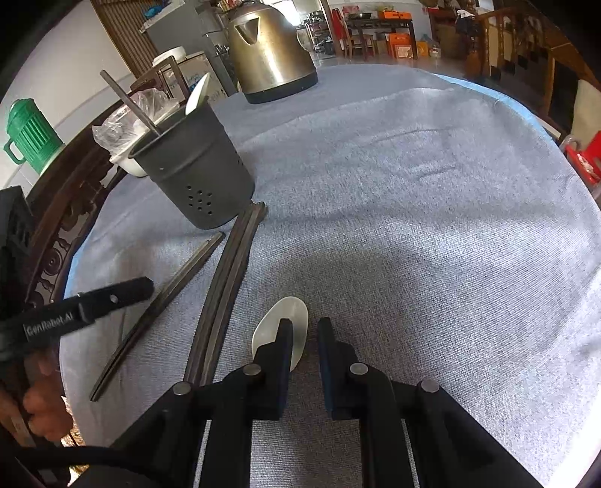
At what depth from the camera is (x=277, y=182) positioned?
20.5 cm

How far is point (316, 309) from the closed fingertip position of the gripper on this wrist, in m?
0.01

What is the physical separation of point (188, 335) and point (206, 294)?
0.04 meters

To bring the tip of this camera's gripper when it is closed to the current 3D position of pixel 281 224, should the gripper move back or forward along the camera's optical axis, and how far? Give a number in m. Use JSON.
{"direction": "forward", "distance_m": 0.045}

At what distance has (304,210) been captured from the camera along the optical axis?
0.18 meters

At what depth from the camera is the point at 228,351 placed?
0.14 meters

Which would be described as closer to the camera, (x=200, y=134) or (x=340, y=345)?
(x=340, y=345)

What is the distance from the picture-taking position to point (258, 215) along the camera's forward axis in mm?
181

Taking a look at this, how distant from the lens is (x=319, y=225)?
6.47 inches

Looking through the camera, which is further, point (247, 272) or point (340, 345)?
point (247, 272)

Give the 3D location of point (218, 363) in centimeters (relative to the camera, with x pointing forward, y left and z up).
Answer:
(13.4, 5.6, -6.5)

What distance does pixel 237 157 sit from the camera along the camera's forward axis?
18.3 centimetres

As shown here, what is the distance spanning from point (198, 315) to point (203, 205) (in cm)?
8.9

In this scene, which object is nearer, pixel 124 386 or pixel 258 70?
pixel 124 386

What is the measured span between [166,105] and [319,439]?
1.702 ft

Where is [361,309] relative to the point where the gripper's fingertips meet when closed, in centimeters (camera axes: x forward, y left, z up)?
(-0.1, -3.2, 1.0)

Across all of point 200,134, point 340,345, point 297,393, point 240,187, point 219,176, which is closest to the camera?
point 340,345

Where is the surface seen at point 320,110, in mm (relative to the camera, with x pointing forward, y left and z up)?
(269, -23, 213)

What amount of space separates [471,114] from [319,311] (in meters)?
0.31

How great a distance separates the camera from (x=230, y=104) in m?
0.43

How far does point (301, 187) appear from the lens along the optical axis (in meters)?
0.19

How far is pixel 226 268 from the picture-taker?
16.2cm

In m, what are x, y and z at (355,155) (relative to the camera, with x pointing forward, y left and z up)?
(0.196, -0.048, 0.102)

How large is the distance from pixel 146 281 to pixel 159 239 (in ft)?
0.31

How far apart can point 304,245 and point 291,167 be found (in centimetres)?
9.7

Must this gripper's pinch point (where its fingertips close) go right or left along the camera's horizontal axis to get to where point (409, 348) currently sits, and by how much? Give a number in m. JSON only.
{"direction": "right", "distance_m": 0.056}

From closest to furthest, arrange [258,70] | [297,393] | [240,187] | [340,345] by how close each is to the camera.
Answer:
1. [340,345]
2. [297,393]
3. [240,187]
4. [258,70]
